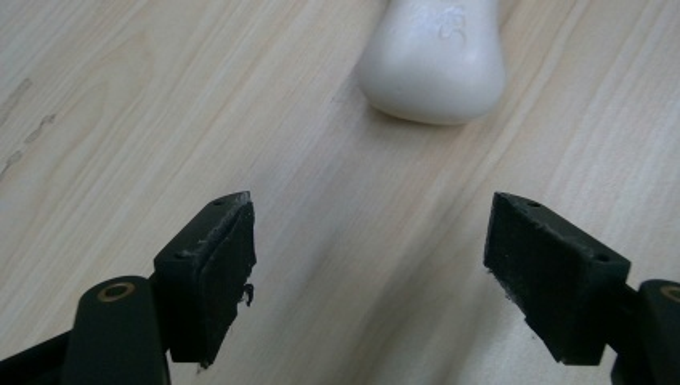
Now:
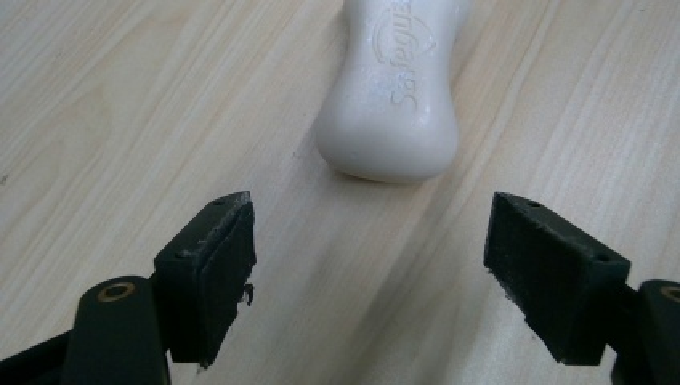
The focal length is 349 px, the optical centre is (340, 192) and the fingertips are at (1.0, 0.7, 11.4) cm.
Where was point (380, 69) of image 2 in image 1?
[429, 4]
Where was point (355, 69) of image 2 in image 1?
[401, 6]
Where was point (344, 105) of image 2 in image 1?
[390, 40]
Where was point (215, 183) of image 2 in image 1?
[254, 125]
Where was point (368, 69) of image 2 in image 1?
[416, 4]
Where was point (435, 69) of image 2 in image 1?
[485, 5]
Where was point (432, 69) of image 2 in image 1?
[482, 5]
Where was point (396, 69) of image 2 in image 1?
[445, 4]
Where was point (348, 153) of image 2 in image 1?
[392, 88]
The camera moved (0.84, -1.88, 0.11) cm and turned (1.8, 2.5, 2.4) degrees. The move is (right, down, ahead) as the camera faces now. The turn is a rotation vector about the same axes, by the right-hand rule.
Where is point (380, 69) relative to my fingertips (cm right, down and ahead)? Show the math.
Match in image 1: (429, 4)
Lens distortion: small
Without the rotation = (429, 4) rotated by (-1.8, -2.5, -2.4) degrees = (404, 16)
Disparity in y = 16 - 69 = -53 px
Pixels from centre = 16 - 192 = -176 px
Depth = (focal length * move down - pixels from centre * move ahead) / disparity = (349 * (-1.88) - (-176) * 0.11) / (-53) = (-656.12 - (-19.36)) / (-53) = -636.76 / (-53) = 12.0 cm
Right of the camera = (x - centre x) * depth / focal length = (380 - 340) * 12.0 / 349 = 1.4 cm
Down from the camera = (y - centre y) * depth / focal length = (69 - 192) * 12.0 / 349 = -4.2 cm
From the fingertips = (right, down, depth) - fingertips = (1.4, -4.2, 12.0) - (1.0, 0.7, 11.4) = (0.4, -4.9, 0.6) cm
Between the fingers? no
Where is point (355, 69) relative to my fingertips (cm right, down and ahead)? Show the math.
Match in image 1: (401, 6)
Lens distortion: small
Without the rotation = (401, 6) rotated by (-1.8, -2.5, -2.4) degrees = (377, 19)
Disparity in y = 19 - 69 = -50 px
Pixels from centre = 19 - 192 = -173 px
Depth = (focal length * move down - pixels from centre * move ahead) / disparity = (349 * (-1.88) - (-173) * 0.11) / (-50) = (-656.12 - (-19.03)) / (-50) = -637.09 / (-50) = 12.7 cm
Right of the camera = (x - centre x) * depth / focal length = (355 - 340) * 12.7 / 349 = 0.5 cm
Down from the camera = (y - centre y) * depth / focal length = (69 - 192) * 12.7 / 349 = -4.5 cm
From the fingertips = (right, down, depth) - fingertips = (0.5, -4.5, 12.7) - (1.0, 0.7, 11.4) = (-0.5, -5.2, 1.3) cm
Between the fingers? no
